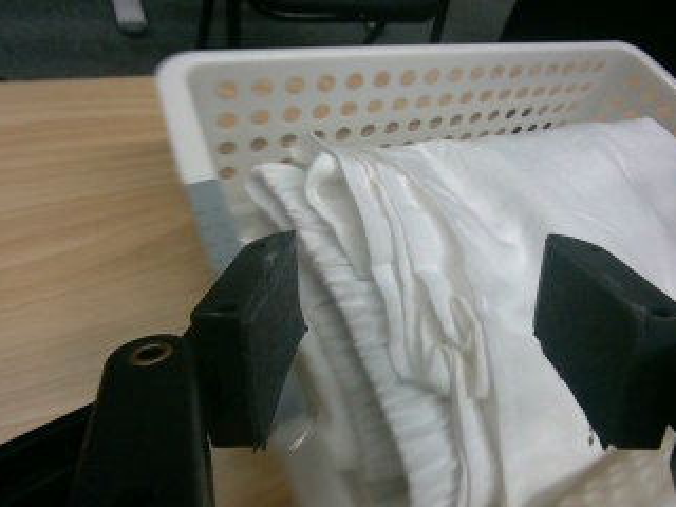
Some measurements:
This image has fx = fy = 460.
**Which of the folded white cloth at <520, 191> and the spot at pixel <267, 290> is at the front, depth-wise?**
The spot at pixel <267, 290>

**The white perforated basket at <406, 100> — depth (millimeters)?**
About 242 millimeters

**The spot at pixel <594, 326> is how far from the camera (millimeters)?**
About 79 millimeters

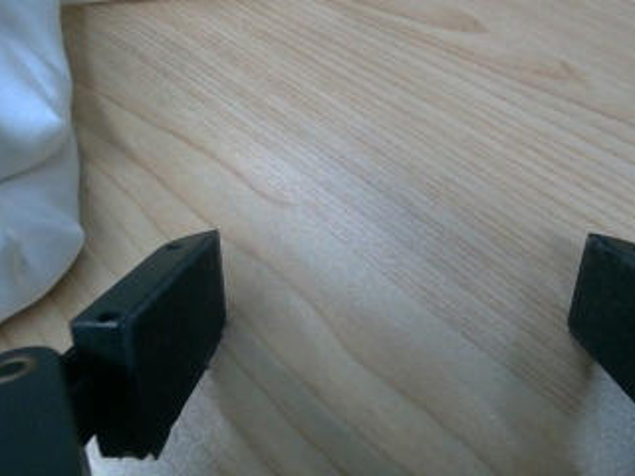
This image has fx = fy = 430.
**Which of the spot at pixel <328, 348> and the spot at pixel <501, 119> is at the front, depth-wise?**
The spot at pixel <328, 348>

**The spot at pixel <564, 252> — depth (millimeters)?**
About 105 millimeters

**The spot at pixel <96, 60> is how far from the camera (millimeters)?**
About 149 millimeters

